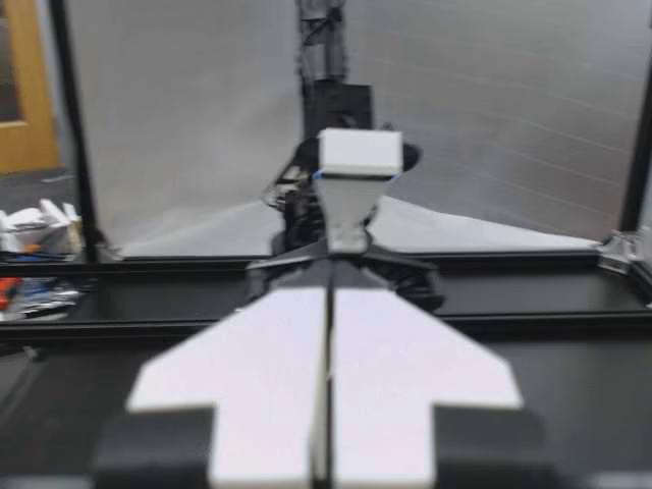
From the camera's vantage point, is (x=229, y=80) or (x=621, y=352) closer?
(x=621, y=352)

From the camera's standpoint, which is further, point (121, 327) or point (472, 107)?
point (472, 107)

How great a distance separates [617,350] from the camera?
69.7cm

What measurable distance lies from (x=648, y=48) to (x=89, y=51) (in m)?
0.73

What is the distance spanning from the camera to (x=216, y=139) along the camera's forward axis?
978 mm

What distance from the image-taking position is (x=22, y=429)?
589 mm

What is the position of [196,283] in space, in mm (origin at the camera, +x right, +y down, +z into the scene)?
(-166, 39, 848)

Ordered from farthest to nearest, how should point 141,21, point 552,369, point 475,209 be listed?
1. point 475,209
2. point 141,21
3. point 552,369

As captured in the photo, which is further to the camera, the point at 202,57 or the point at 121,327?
the point at 202,57

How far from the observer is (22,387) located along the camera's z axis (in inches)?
25.40

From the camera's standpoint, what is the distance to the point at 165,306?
31.38 inches

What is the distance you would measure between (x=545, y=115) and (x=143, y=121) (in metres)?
0.58

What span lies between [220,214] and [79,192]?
0.23 metres

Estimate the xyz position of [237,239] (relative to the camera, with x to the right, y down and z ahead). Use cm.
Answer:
(-12.6, -2.1, 96.3)

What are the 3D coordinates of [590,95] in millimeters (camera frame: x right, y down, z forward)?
(378, -225, 915)

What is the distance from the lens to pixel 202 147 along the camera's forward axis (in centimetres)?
97.3

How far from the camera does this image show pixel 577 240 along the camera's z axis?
972mm

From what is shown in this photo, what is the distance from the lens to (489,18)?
91.9cm

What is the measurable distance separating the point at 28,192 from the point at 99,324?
2179mm

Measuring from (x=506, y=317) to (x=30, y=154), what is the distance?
9.655ft

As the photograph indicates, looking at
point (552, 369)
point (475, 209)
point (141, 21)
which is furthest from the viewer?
point (475, 209)

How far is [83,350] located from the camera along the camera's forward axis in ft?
2.31

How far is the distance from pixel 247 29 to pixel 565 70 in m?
0.46
